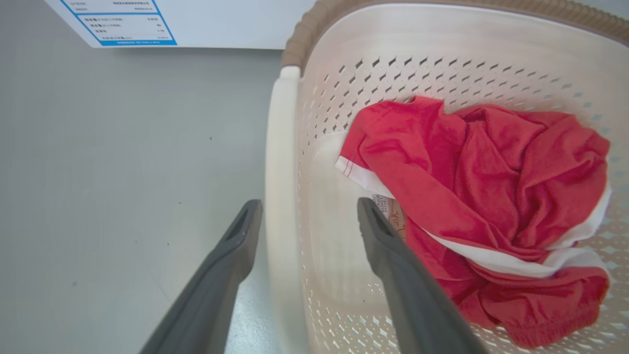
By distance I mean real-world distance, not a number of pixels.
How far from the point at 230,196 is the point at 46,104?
0.201m

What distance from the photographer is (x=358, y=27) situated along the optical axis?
5.38 inches

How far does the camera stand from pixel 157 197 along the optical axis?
22.6cm

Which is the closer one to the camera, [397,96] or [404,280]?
[404,280]

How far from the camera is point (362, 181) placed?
9.66 inches

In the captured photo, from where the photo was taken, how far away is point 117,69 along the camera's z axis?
0.778 ft

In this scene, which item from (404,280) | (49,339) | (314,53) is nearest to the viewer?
(404,280)

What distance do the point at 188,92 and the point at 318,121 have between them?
142 mm

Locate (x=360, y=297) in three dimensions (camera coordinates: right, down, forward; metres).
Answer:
(0.044, 0.103, 0.223)

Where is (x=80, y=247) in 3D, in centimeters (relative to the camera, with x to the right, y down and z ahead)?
(-21.0, 5.4, 20.9)

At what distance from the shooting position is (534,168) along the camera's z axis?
186mm

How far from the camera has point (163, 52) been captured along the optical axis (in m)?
0.247

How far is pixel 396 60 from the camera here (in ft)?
0.583

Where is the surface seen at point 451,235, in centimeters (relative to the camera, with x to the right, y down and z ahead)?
(10.9, 3.8, 18.9)

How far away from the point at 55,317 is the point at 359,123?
0.326 m

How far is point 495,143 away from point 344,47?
0.159 metres

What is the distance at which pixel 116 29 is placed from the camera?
20.1 cm

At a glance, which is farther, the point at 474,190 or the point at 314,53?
the point at 474,190

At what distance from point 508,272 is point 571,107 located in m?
0.159

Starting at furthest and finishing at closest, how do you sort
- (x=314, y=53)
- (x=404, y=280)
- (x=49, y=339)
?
(x=49, y=339) > (x=314, y=53) > (x=404, y=280)

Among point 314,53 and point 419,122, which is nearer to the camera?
point 314,53

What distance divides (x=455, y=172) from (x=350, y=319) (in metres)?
0.163

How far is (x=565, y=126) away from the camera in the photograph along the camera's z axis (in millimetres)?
187
